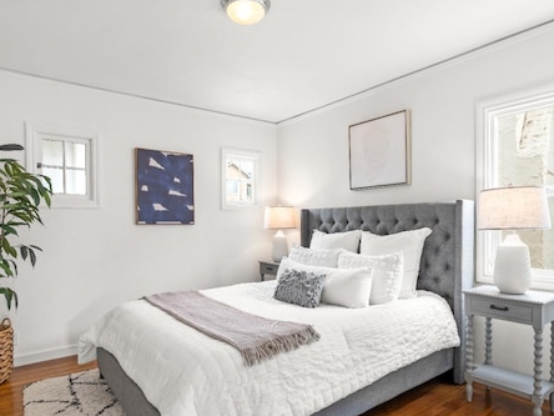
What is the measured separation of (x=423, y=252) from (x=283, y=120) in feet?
8.43

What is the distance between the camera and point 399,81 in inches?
143

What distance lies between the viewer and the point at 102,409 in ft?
8.18

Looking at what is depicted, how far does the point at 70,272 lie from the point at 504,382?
3.56m

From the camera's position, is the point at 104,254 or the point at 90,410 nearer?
the point at 90,410

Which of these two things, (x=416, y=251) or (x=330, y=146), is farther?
(x=330, y=146)

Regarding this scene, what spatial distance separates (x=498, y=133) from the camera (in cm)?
303

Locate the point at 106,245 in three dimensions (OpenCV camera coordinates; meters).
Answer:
(-1.65, 0.37, 3.77)

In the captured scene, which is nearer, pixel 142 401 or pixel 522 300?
pixel 142 401

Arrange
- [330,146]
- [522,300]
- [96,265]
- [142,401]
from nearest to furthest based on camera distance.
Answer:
[142,401]
[522,300]
[96,265]
[330,146]

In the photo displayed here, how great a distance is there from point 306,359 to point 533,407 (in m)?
1.58

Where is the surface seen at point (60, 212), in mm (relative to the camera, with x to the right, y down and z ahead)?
(-1966, 51, 3545)

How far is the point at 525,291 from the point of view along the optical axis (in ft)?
8.22

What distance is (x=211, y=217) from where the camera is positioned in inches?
177

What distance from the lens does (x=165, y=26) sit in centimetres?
265

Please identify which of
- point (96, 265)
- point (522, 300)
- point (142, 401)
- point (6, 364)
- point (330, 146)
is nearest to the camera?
point (142, 401)

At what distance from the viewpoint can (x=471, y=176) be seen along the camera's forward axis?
10.2 ft

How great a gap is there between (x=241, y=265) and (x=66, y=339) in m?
1.96

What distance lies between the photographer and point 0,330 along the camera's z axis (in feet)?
9.84

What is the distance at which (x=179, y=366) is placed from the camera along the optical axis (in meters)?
1.77

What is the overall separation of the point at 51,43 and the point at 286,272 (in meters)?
2.40

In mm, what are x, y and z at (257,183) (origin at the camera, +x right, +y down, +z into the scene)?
(-246, -304, 4924)

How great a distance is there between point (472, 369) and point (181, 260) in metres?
2.91
